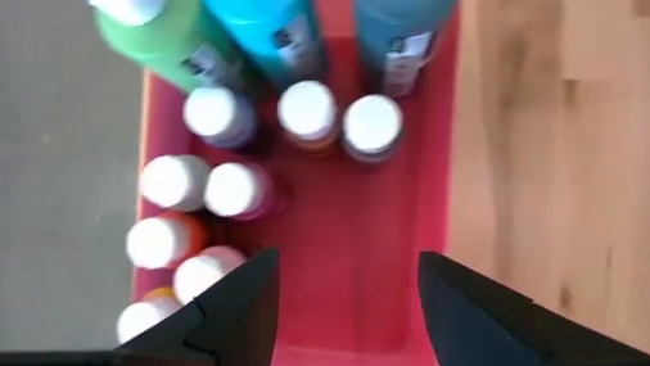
Reading across the image the way English is read, which one comes later, the light-blue bottle at column 260, row 16 or the green bottle at column 152, row 23? the light-blue bottle
To keep the green bottle at column 152, row 23 from colliding with the light-blue bottle at column 260, row 16, which sideways direction in the image should it not be moved, left or right? right
